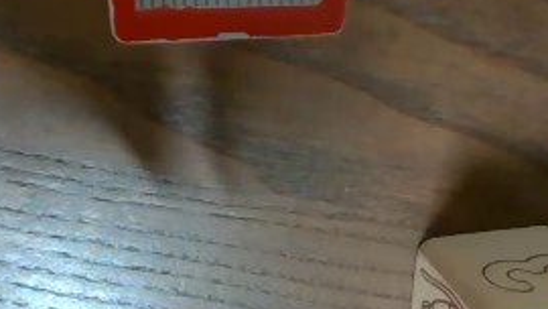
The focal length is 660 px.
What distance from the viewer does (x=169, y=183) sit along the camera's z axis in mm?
118

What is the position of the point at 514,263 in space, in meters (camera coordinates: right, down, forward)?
(0.044, 0.020, 0.127)

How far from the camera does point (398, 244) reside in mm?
135

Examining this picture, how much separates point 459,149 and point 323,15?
0.190ft

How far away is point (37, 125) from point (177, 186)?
2.7 centimetres

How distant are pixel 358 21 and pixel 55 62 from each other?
0.05m

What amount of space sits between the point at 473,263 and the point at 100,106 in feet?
0.24

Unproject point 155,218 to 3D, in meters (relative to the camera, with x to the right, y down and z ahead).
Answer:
(-0.022, 0.012, 0.120)

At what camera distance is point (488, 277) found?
4.84 inches

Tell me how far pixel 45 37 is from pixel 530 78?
87mm

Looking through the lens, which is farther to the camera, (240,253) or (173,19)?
(240,253)

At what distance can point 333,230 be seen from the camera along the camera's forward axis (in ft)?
0.43

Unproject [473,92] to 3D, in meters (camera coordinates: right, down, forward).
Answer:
(0.036, -0.011, 0.126)

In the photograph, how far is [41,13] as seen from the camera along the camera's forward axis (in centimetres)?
10.2

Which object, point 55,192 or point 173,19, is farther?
point 55,192

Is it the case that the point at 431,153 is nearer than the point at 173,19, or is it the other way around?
the point at 173,19

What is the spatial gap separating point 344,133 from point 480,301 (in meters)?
0.04

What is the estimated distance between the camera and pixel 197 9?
0.08m

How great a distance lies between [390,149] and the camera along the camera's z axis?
12.6cm

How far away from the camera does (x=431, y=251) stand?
133 mm

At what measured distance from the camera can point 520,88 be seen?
128 millimetres
